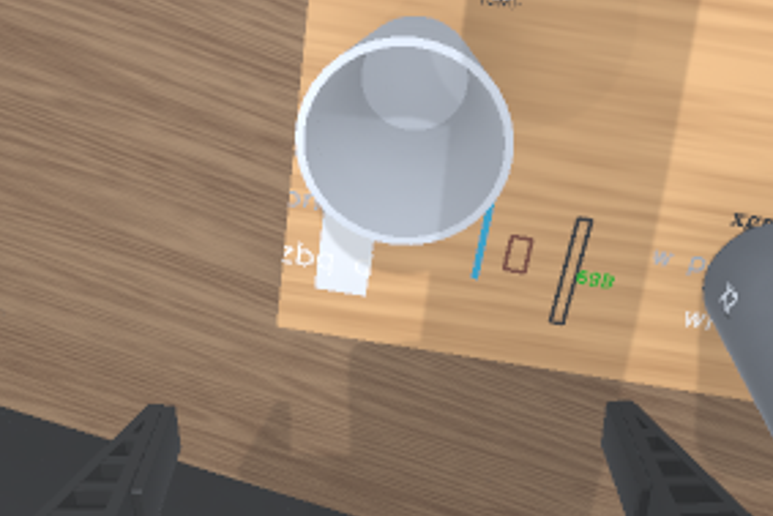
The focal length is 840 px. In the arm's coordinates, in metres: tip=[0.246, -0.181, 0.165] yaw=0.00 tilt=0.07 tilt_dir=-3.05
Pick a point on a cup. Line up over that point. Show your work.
Cup: at (405, 135)
Spot straight below the gripper: (424, 108)
Gap right in the image ≈ -0.009 m
Gap up in the image ≈ -0.010 m
Image right, in the arm's axes = (cos(yaw), sin(yaw)) = (cos(0.00), sin(0.00)) = (1.000, 0.000)
Image up, in the arm's axes = (-sin(yaw), cos(yaw)) = (0.000, 1.000)
Move = gap right * image right + gap up * image up = -0.009 * (1.000, 0.000) + (-0.010) * (0.000, 1.000) = (-0.009, -0.010) m
Target = tip + move = (0.246, -0.181) + (-0.009, -0.010) = (0.237, -0.191) m
Length of the move = sqrt((-0.009)^2 + (-0.010)^2) = 0.013 m
Already lined up (within 0.02 m)? 0.013 < 0.02, so yes
